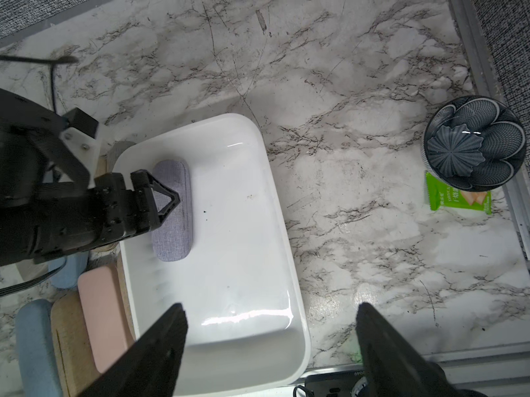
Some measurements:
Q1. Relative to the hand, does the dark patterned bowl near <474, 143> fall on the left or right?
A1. right

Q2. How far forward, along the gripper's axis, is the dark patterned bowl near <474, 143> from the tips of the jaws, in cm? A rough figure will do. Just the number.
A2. 26

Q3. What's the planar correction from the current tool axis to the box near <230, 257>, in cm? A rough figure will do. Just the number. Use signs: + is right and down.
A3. [-7, 17]

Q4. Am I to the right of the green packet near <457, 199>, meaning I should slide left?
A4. no

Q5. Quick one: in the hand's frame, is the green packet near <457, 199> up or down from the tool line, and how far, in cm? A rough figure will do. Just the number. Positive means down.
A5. 6

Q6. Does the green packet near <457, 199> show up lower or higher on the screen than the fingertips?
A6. higher

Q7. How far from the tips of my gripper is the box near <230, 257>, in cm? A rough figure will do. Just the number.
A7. 30

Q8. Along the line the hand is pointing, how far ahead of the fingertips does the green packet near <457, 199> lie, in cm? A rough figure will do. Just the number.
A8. 22

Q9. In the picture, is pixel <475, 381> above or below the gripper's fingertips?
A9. below

